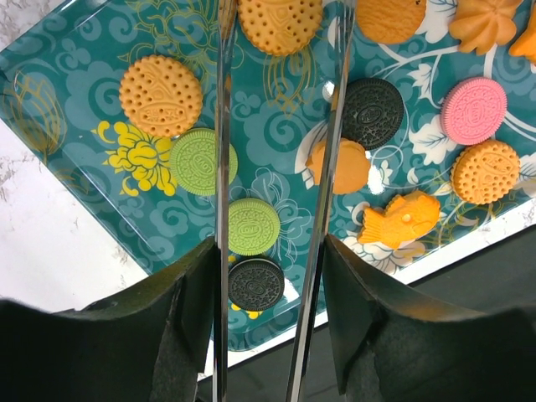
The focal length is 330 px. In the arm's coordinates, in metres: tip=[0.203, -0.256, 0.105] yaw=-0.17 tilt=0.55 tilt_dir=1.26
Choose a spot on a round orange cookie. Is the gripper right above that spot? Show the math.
Round orange cookie: pixel (484, 175)
Going straight down, the gripper lands at: (259, 186)
Offset right in the image ≈ 0.161 m
Offset up in the image ≈ 0.006 m
Image right, in the arm's axes = (cos(yaw), sin(yaw)) = (cos(-0.17), sin(-0.17)) = (0.986, -0.169)
Image up, in the arm's axes = (-sin(yaw), cos(yaw)) = (0.169, 0.986)
Move = offset right × image right + offset up × image up = 0.161 × (0.986, -0.169) + 0.006 × (0.169, 0.986) = (0.160, -0.021) m
Goal = tip + move = (0.203, -0.256) + (0.160, -0.021) = (0.363, -0.277) m
Length of the move = √(0.160² + (-0.021)²) = 0.161 m
Lined up (within 0.02 m)? 0.161 ≥ 0.02, so no
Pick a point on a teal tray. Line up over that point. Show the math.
Teal tray: pixel (64, 69)
Going straight down, the gripper lands at: (259, 186)
Offset right in the image ≈ -0.117 m
Offset up in the image ≈ 0.078 m
Image right, in the arm's axes = (cos(yaw), sin(yaw)) = (cos(-0.17), sin(-0.17)) = (0.986, -0.169)
Image up, in the arm's axes = (-sin(yaw), cos(yaw)) = (0.169, 0.986)
Move = offset right × image right + offset up × image up = -0.117 × (0.986, -0.169) + 0.078 × (0.169, 0.986) = (-0.102, 0.097) m
Goal = tip + move = (0.203, -0.256) + (-0.102, 0.097) = (0.101, -0.159) m
Length of the move = √((-0.102)² + 0.097²) = 0.141 m
Already lined up (within 0.02 m)? 0.141 ≥ 0.02, so no
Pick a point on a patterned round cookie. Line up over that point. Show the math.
Patterned round cookie: pixel (161, 94)
Going straight down, the gripper lands at: (259, 186)
Offset right in the image ≈ -0.059 m
Offset up in the image ≈ 0.064 m
Image right, in the arm's axes = (cos(yaw), sin(yaw)) = (cos(-0.17), sin(-0.17)) = (0.986, -0.169)
Image up, in the arm's axes = (-sin(yaw), cos(yaw)) = (0.169, 0.986)
Move = offset right × image right + offset up × image up = -0.059 × (0.986, -0.169) + 0.064 × (0.169, 0.986) = (-0.047, 0.073) m
Goal = tip + move = (0.203, -0.256) + (-0.047, 0.073) = (0.156, -0.183) m
Length of the move = √((-0.047)² + 0.073²) = 0.087 m
Already lined up (within 0.02 m)? 0.087 ≥ 0.02, so no
